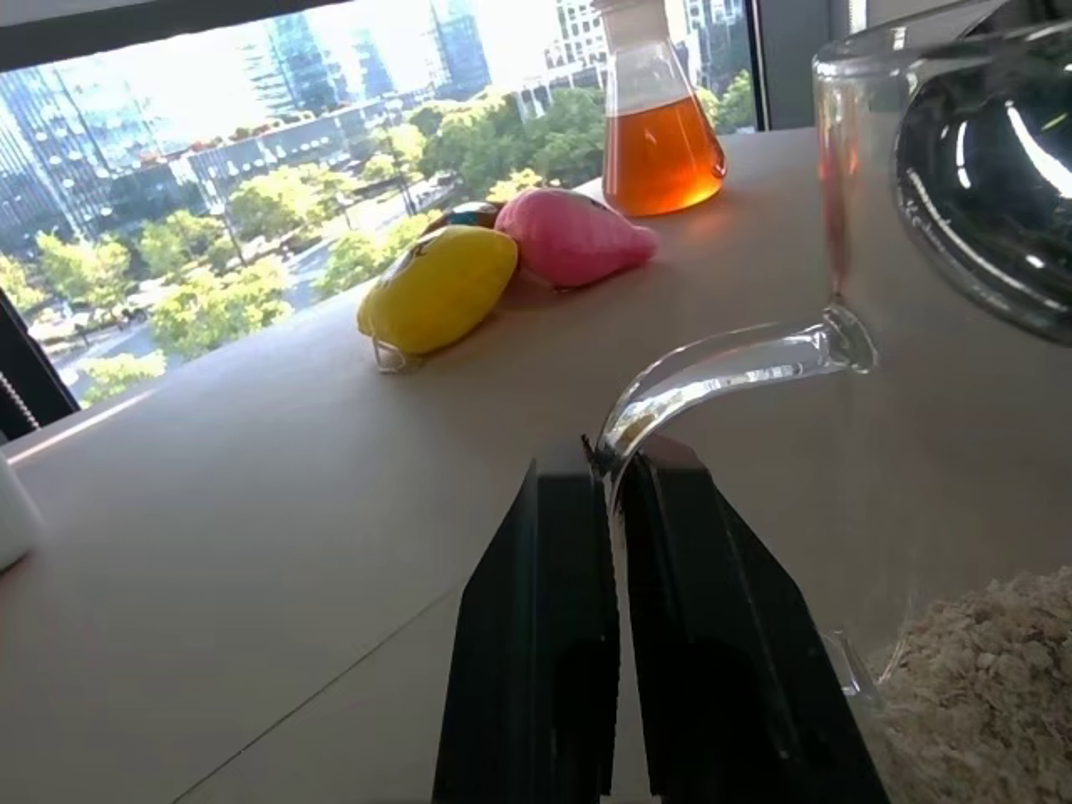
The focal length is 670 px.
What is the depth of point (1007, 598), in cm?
13.2
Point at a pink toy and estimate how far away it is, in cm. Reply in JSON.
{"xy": [575, 242], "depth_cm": 38.9}
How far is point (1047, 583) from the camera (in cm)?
13.4
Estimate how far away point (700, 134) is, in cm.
47.5
